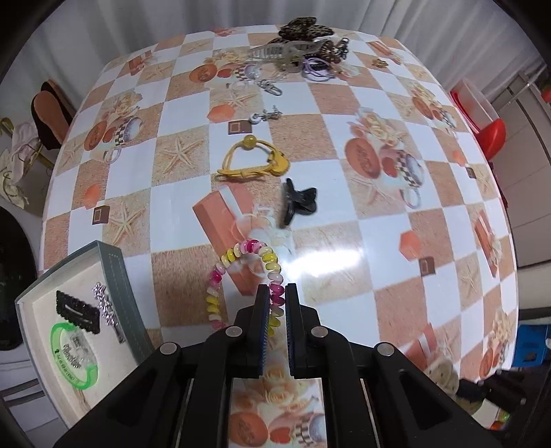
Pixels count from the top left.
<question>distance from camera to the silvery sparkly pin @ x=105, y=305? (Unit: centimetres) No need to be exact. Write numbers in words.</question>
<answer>Fourteen centimetres.</answer>
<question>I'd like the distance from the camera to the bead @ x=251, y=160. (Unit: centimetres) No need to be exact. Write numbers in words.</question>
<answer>Nineteen centimetres.</answer>
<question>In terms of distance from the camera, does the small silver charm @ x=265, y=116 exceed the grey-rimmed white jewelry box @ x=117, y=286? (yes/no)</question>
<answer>Yes.</answer>
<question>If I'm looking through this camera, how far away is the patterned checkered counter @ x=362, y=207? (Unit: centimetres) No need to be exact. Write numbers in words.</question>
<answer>Nineteen centimetres.</answer>
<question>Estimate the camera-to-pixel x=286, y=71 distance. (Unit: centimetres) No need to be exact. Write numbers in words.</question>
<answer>Twenty-three centimetres.</answer>
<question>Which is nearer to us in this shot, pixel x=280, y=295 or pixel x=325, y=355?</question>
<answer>Pixel x=325, y=355.</answer>
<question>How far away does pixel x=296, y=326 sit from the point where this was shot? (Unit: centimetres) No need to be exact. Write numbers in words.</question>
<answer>Eight centimetres.</answer>
